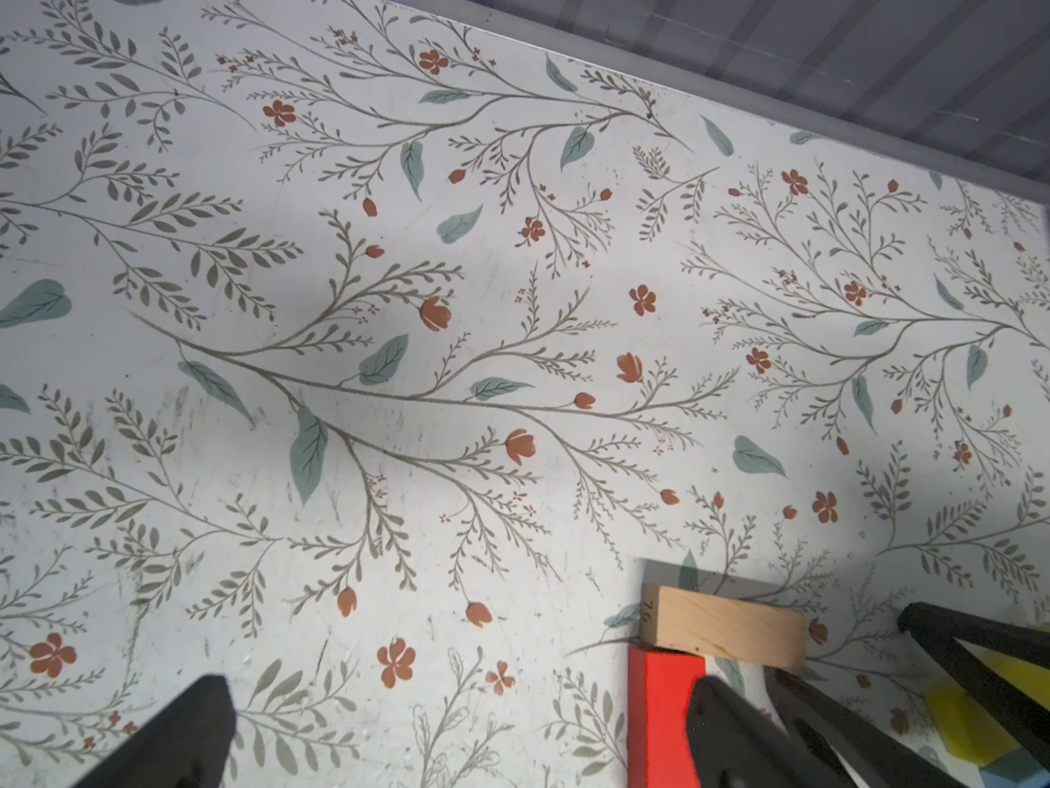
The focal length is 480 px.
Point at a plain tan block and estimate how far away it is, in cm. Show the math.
Position in the image: (693, 622)
Edge pixels: (641, 612), (805, 643)
Apparent size = √((805 - 641)² + (643 - 612)²) = 167 px
Actual size ≈ 7.8 cm
Distance from the camera = focal length × actual size / apparent size = 480 × 7.8 / 167 = 22.4 cm
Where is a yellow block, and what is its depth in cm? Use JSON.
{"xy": [978, 741], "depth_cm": 22.8}
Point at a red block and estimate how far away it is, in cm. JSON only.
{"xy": [664, 672], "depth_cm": 20.6}
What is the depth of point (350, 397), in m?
0.222
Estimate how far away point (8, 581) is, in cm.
18.1
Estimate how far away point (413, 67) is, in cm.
27.1
